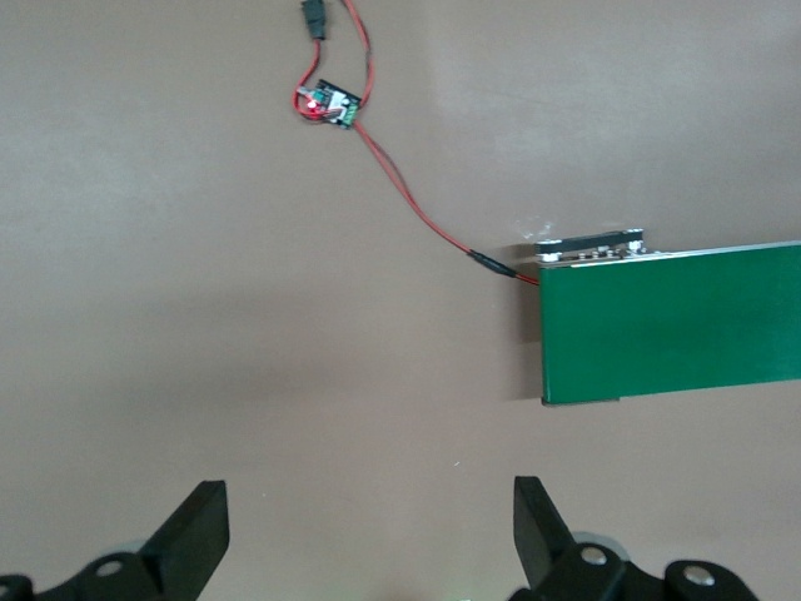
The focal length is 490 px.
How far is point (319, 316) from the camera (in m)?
0.568
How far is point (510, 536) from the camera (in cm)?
63.8
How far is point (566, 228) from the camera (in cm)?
54.9
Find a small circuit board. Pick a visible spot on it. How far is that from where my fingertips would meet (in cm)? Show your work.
Where the fingertips would meet: at (374, 489), depth ≈ 16.4 cm
Small circuit board: at (329, 97), depth ≈ 50.7 cm
Forward = object depth − fingertip depth = 50.7 − 16.4 = 34.3 cm
Right of the fingertips ≈ -6.8 cm
Down from the fingertips ≈ -28.1 cm
Distance = √(forward² + right² + down²) = √(34.3² + (-6.8)² + (-28.1)²) = 44.9 cm
